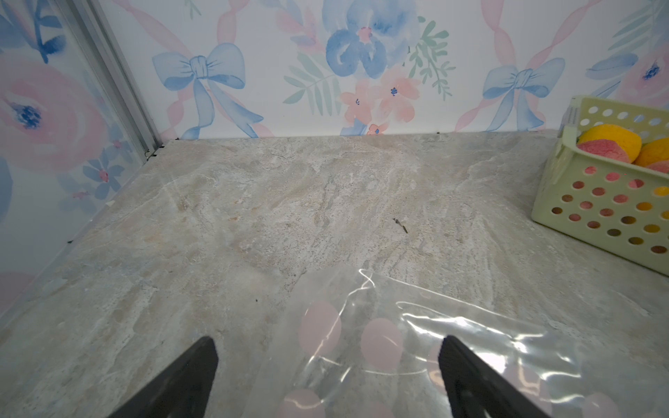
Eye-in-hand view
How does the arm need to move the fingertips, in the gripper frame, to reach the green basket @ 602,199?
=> 25.1 centimeters to the right, 0.2 centimeters up, 13.4 centimeters forward
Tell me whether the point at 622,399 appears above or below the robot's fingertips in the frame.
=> below
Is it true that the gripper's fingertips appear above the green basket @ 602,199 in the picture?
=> no
